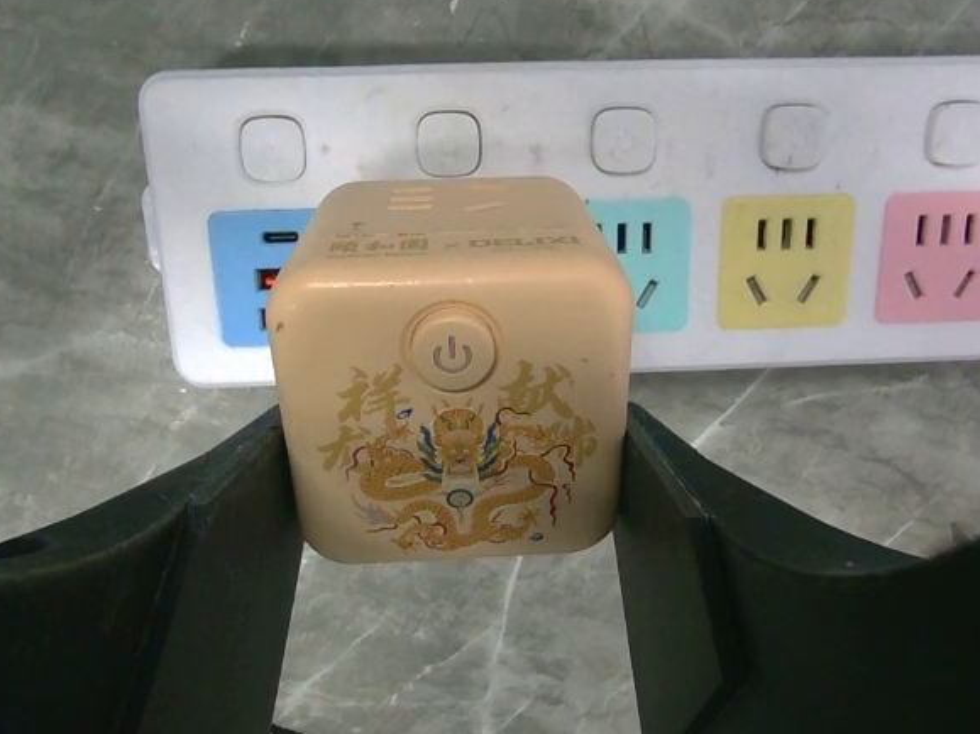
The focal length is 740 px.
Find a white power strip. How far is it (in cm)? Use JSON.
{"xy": [892, 208], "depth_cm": 18.4}
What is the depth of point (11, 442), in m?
0.220
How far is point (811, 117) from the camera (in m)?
0.176
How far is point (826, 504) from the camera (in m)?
0.239
